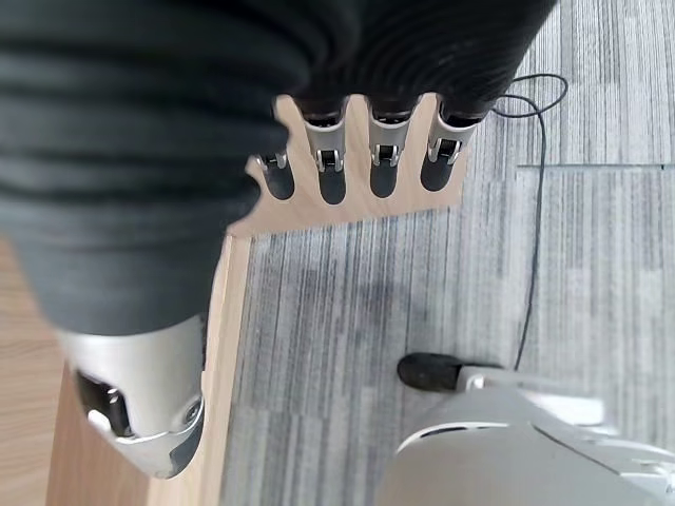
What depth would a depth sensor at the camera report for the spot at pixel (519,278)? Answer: Somewhere near 570 millimetres.
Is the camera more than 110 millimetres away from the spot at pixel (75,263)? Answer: no
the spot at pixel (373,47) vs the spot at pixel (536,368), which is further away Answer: The spot at pixel (536,368) is farther.
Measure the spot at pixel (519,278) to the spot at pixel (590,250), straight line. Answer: My estimate is 117 millimetres.
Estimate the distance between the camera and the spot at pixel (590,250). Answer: I'd say 550 millimetres.
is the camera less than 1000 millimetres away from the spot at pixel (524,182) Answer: yes
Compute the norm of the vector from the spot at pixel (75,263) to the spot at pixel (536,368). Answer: Close to 651 millimetres.
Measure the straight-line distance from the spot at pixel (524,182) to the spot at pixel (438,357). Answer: Close to 341 millimetres.
